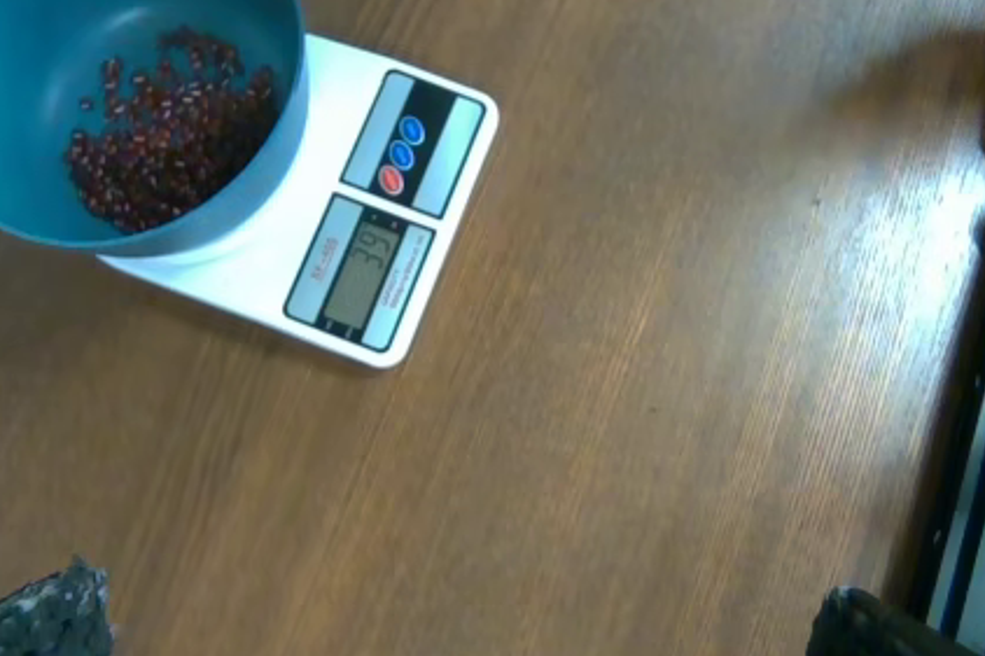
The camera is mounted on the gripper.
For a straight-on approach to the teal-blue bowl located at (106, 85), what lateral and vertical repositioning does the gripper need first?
0.185 meters left; 0.027 meters up
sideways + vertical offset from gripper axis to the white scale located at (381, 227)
0.045 meters left; 0.038 meters down
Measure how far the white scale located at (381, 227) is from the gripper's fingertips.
0.303 meters
